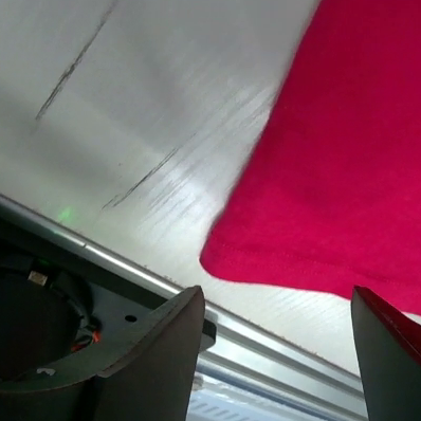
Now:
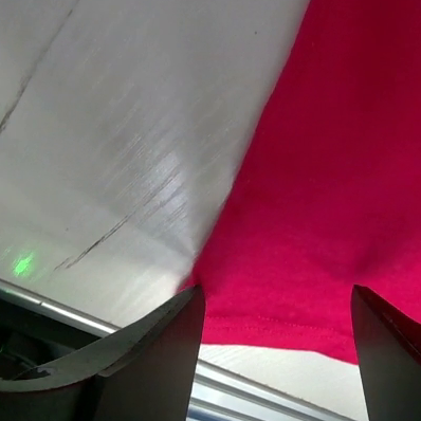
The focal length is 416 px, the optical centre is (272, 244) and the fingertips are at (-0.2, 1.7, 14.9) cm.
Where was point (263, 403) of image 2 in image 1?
[280, 360]
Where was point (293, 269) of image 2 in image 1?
[316, 203]
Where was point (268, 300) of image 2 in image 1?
[292, 236]
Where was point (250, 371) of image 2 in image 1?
[269, 320]
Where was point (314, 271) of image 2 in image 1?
[335, 205]
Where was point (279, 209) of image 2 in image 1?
[306, 144]
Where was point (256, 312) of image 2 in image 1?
[281, 248]
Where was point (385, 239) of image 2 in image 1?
[397, 170]
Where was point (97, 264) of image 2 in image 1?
[140, 204]
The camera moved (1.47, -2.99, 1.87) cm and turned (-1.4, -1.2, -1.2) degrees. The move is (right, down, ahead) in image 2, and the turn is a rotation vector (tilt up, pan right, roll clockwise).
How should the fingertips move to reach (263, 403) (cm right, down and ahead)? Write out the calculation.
In image 1: (280, 360)
Lens distortion: small
Corrected for the turn = (280, 360) rotated by (1.4, 1.2, 1.2) degrees = (286, 349)
Shift in y = 349 - 403 = -54 px
Pixels from centre = 349 - 244 = 105 px
Depth = (focal length · move down - pixels from centre · move ahead) / shift = (416 · (-2.99) - 105 · 1.87) / (-54) = (-1243.84 - 196.35) / (-54) = -1440.19 / (-54) = 26.7 cm
Right of the camera = (x - centre x) · depth / focal length = (263 - 272) · 26.7 / 416 = -0.6 cm
Down from the camera = (y - centre y) · depth / focal length = (403 - 244) · 26.7 / 416 = 10.2 cm
Offset = (right, down, depth) - fingertips = (-0.6, 10.2, 26.7) - (-0.2, 1.7, 14.9) = (-0.4, 8.5, 11.8) cm
If I closed now, would that point be between the fingertips? no
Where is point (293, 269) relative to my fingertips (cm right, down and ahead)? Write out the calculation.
In image 1: (316, 203)
Lens distortion: small
Corrected for the turn = (316, 203) rotated by (1.4, 1.2, 1.2) degrees = (326, 194)
Shift in y = 194 - 269 = -75 px
Pixels from centre = 194 - 244 = -50 px
Depth = (focal length · move down - pixels from centre · move ahead) / shift = (416 · (-2.99) - (-50) · 1.87) / (-75) = (-1243.84 - (-93.5)) / (-75) = -1150.34 / (-75) = 15.3 cm
Right of the camera = (x - centre x) · depth / focal length = (293 - 272) · 15.3 / 416 = 0.8 cm
Down from the camera = (y - centre y) · depth / focal length = (269 - 244) · 15.3 / 416 = 0.9 cm
Offset = (right, down, depth) - fingertips = (0.8, 0.9, 15.3) - (-0.2, 1.7, 14.9) = (1.0, -0.8, 0.4) cm
If I closed now, would that point be between the fingertips? maybe
